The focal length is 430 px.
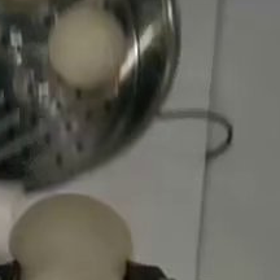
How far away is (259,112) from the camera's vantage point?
703mm

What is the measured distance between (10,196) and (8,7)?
19.6 cm

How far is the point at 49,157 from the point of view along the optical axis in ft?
1.268

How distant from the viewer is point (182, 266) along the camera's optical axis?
1.944 ft

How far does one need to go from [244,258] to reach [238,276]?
1.07 inches

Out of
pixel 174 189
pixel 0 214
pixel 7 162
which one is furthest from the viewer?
pixel 174 189

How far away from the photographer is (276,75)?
0.730 metres

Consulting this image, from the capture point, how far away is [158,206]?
23.41 inches

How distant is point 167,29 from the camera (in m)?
0.390

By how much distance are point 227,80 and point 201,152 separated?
0.122 meters

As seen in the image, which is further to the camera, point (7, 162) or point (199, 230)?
point (199, 230)

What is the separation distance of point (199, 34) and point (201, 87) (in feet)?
0.274

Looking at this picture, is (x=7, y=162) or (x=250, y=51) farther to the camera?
(x=250, y=51)

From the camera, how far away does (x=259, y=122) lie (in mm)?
699

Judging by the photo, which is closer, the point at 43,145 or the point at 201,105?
the point at 43,145

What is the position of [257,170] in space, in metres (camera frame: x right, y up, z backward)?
(0.170, -0.047, -0.678)

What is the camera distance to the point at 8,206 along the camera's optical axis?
0.316 meters

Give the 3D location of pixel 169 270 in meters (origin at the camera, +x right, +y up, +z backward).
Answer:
(0.038, -0.176, -0.581)

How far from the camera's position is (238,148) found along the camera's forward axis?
0.672 metres

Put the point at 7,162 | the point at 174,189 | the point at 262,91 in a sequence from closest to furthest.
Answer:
1. the point at 7,162
2. the point at 174,189
3. the point at 262,91

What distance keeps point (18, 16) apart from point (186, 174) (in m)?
0.329

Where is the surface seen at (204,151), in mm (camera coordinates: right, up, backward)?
(89, -17, -645)

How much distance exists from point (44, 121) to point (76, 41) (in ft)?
0.261
